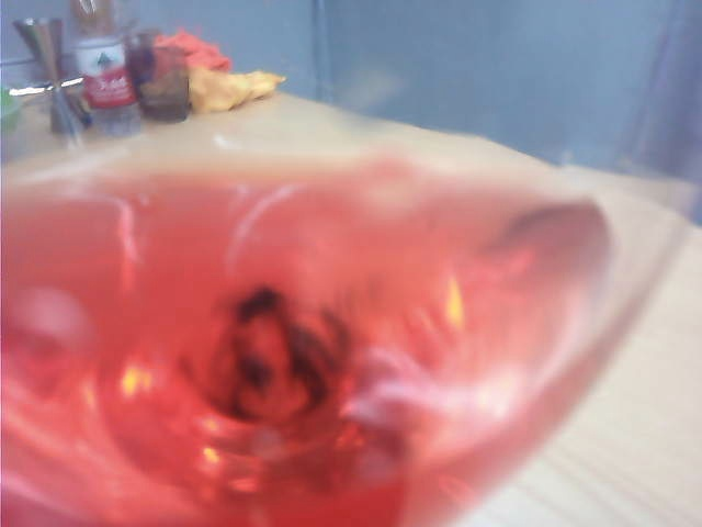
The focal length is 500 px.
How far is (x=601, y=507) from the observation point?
25.0 cm

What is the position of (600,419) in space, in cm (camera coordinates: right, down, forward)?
(14.6, 9.5, 30.1)

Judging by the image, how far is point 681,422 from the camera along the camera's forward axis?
0.987ft

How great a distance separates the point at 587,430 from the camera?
0.293 m

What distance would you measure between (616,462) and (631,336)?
129mm

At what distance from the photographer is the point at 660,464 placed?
0.273m

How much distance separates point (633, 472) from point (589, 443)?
0.025 meters

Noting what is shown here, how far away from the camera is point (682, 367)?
344mm

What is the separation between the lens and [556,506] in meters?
0.250

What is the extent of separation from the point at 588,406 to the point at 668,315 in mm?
145

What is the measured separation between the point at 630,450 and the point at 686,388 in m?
0.080

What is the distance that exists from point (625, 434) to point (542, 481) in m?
0.068

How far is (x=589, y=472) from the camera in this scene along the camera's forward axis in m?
0.268

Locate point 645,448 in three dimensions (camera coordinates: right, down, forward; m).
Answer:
(0.163, 0.105, 0.282)

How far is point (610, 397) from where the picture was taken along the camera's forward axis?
31.7 centimetres

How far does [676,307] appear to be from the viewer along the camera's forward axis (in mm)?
408

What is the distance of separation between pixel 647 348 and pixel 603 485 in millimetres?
140

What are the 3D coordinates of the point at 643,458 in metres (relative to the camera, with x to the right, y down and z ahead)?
(0.158, 0.109, 0.277)
